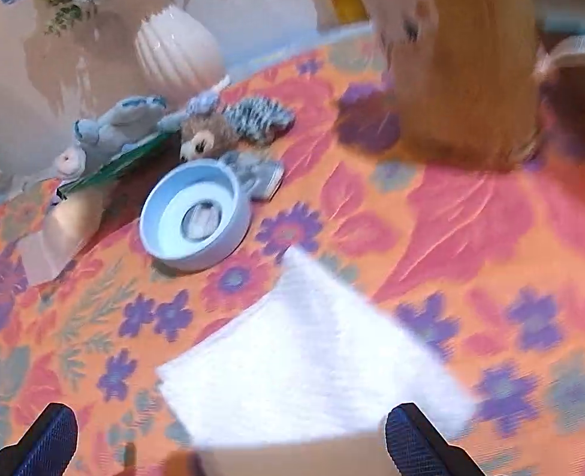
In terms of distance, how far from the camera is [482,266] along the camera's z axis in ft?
0.471

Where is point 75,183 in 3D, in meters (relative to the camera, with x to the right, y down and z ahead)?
(-0.169, -0.049, 0.256)

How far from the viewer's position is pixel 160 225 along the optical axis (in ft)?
0.717

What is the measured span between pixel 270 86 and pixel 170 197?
0.171 meters

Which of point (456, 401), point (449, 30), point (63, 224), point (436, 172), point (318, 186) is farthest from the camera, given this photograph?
point (63, 224)

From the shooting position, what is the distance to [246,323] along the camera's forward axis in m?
0.167

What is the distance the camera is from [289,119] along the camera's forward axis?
0.866 feet

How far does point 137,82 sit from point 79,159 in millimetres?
270

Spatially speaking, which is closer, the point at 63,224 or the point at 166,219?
the point at 166,219

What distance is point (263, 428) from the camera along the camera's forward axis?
12.9 centimetres

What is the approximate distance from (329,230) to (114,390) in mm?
142

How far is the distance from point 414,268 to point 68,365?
0.684ft

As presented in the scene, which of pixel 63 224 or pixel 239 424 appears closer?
pixel 239 424

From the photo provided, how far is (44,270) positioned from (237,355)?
0.208 m

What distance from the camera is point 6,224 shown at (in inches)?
16.37

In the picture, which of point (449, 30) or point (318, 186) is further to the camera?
point (318, 186)

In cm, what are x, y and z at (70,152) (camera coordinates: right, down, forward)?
(-18.0, -7.9, 26.3)

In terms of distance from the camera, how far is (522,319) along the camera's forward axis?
0.122m

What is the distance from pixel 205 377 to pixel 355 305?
0.074 meters

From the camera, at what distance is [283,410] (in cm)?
13.2

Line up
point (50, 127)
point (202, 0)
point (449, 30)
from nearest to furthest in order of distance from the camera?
point (449, 30) < point (202, 0) < point (50, 127)

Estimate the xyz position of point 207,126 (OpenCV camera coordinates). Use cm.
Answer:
(-5.8, -8.1, 25.3)

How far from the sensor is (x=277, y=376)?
143mm
